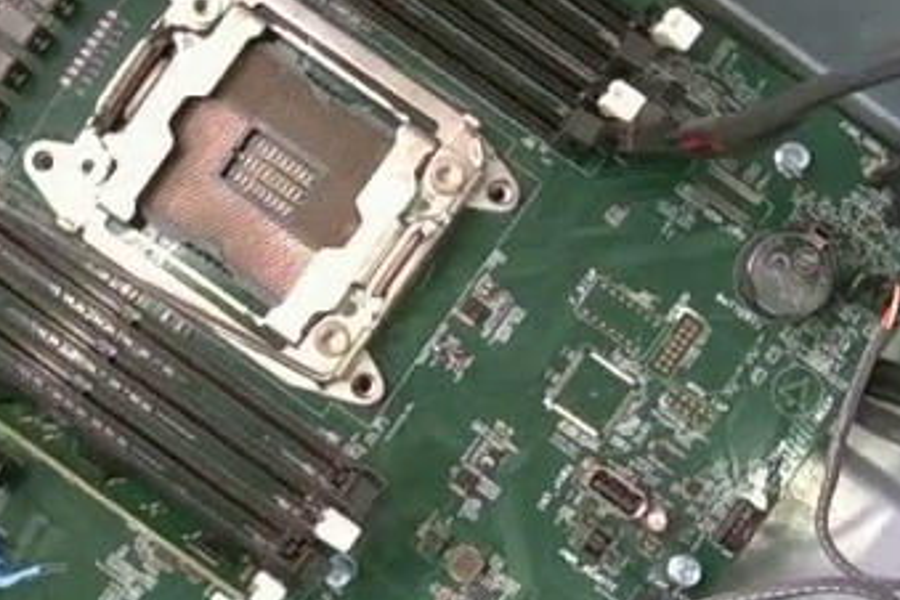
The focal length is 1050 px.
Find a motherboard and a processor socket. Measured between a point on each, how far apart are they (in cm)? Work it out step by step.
Motherboard: at (134, 330), depth ≈ 24.7 cm
Processor socket: at (258, 165), depth ≈ 24.9 cm
Offset across the image ≈ 4.9 cm
Depth offset = 24.9 - 24.7 = 0.2 cm
Total distance = √(offset across the image² + depth offset²) = √(4.9² + 0.2²) = 4.9 cm
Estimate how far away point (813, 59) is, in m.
0.241
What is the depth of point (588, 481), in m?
0.246
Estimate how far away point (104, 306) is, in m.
0.248
